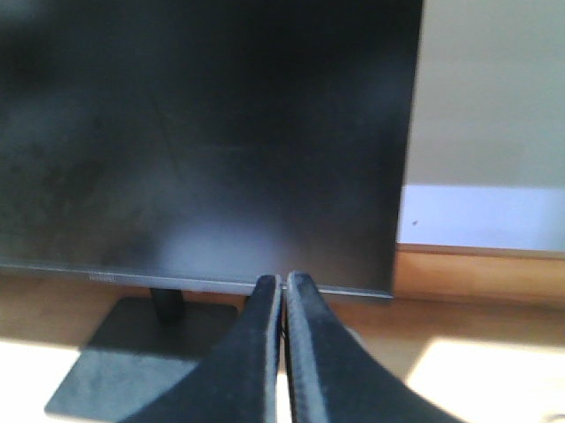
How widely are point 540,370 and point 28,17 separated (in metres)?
0.615

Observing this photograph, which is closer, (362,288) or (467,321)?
(362,288)

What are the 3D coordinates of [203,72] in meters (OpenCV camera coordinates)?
(-0.057, -0.102, 0.320)

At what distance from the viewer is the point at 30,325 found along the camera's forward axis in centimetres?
60.3

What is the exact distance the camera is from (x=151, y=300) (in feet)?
2.051

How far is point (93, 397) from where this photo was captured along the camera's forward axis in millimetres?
495

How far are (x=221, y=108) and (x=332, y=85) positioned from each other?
3.35 inches

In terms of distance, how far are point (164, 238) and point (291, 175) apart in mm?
134

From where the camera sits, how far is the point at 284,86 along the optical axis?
1.039 feet

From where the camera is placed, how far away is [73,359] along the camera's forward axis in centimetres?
54.9

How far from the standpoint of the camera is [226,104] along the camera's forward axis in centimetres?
32.9

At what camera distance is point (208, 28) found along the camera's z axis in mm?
303

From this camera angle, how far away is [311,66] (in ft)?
1.008

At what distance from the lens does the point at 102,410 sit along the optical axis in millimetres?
482

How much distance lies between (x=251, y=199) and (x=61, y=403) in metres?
0.333

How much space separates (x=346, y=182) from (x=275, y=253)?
0.092 metres

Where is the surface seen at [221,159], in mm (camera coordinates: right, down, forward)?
(-49, -42, 351)

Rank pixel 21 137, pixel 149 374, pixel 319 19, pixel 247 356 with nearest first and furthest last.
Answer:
pixel 247 356, pixel 319 19, pixel 21 137, pixel 149 374

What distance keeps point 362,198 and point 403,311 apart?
0.311m

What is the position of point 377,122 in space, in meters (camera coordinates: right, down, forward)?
(0.070, -0.065, 0.321)

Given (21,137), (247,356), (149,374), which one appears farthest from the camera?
(149,374)

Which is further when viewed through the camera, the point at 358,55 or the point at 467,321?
the point at 467,321

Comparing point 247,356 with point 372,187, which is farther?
point 372,187
